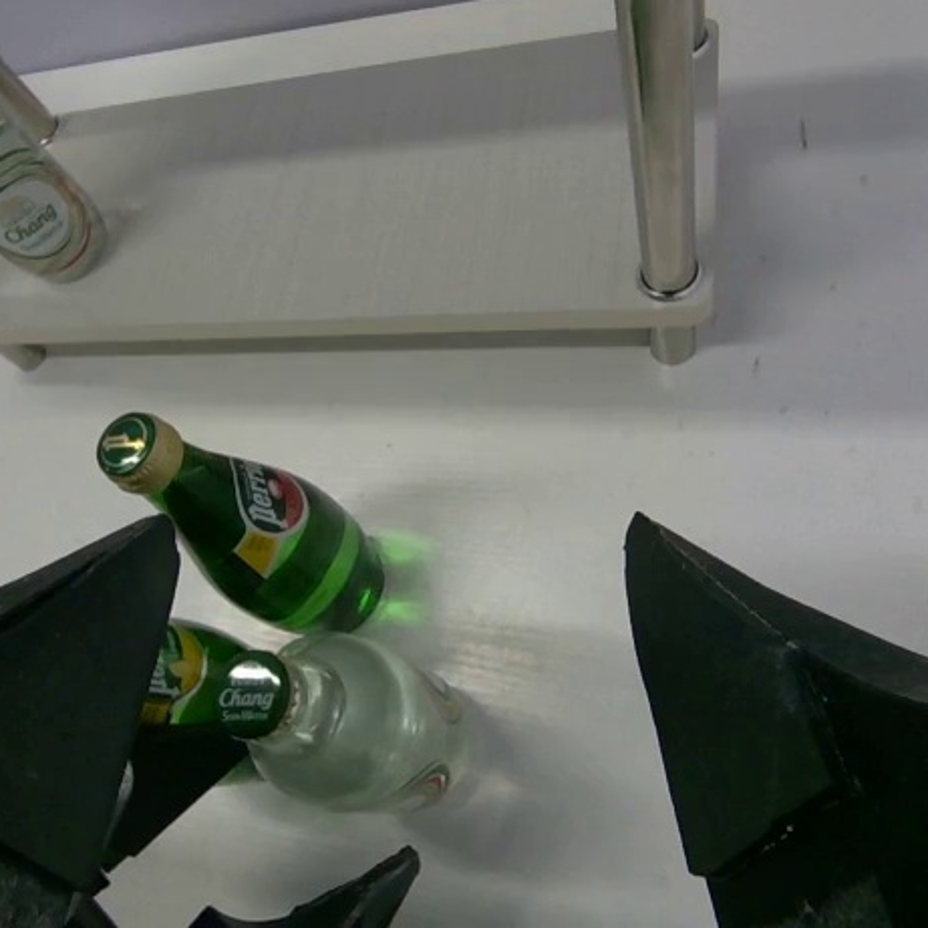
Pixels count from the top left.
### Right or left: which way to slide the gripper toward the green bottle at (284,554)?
left

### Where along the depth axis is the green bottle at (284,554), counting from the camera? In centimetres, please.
about 33.8 centimetres

